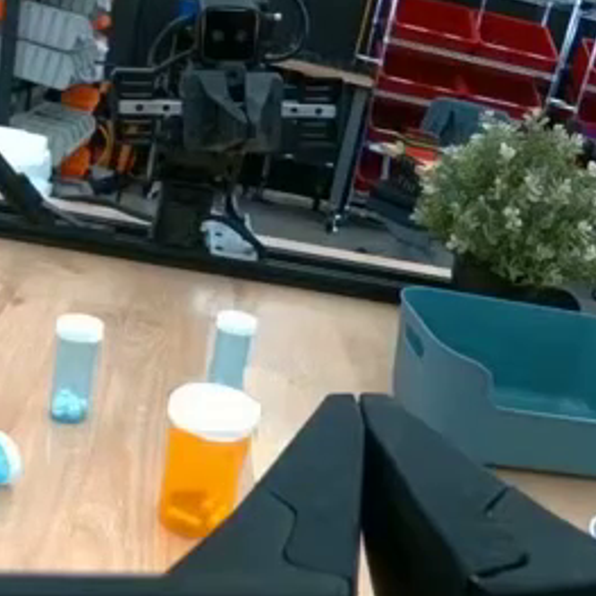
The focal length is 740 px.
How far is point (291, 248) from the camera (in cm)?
85.0
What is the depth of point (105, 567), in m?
0.332
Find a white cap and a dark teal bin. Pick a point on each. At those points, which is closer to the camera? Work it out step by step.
White cap: pixel (216, 413), depth ~ 35.4 cm
Dark teal bin: pixel (554, 393), depth ~ 61.0 cm
Compare the depths: 35.4 < 61.0
Answer: white cap
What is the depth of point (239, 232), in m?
0.797
